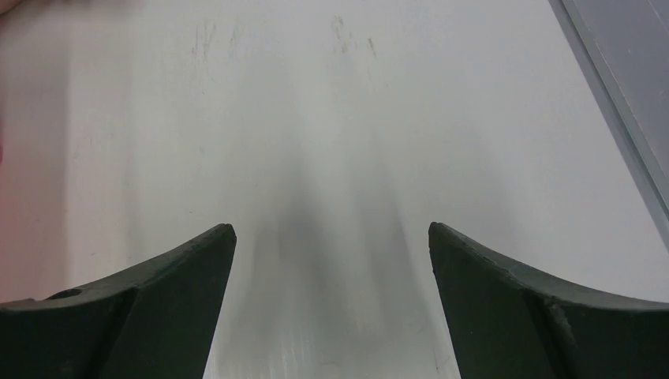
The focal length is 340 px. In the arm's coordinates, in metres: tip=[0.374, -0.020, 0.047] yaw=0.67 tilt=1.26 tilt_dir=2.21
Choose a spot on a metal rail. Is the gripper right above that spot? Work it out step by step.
Metal rail: pixel (616, 95)
Spot straight below the gripper: (322, 246)
Error right in the picture ≈ 0.234 m
Error up in the picture ≈ 0.131 m
Picture right, in the arm's axes = (cos(yaw), sin(yaw)) = (cos(0.67), sin(0.67)) = (0.784, 0.621)
Picture up, in the arm's axes = (-sin(yaw), cos(yaw)) = (-0.621, 0.784)
Move = error right * picture right + error up * picture up = 0.234 * (0.784, 0.621) + 0.131 * (-0.621, 0.784) = (0.102, 0.248) m
Target = tip + move = (0.374, -0.020) + (0.102, 0.248) = (0.476, 0.228) m
Length of the move = sqrt(0.102^2 + 0.248^2) = 0.268 m
Lined up (within 0.02 m)? 0.268 >= 0.02, so no
